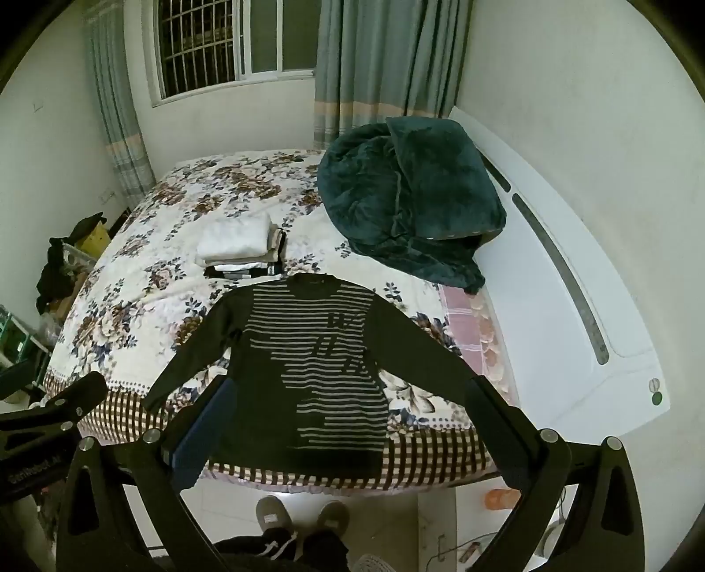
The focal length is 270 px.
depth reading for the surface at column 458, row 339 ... 525 mm.
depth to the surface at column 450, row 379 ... 461 mm.
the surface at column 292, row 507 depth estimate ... 693 mm.
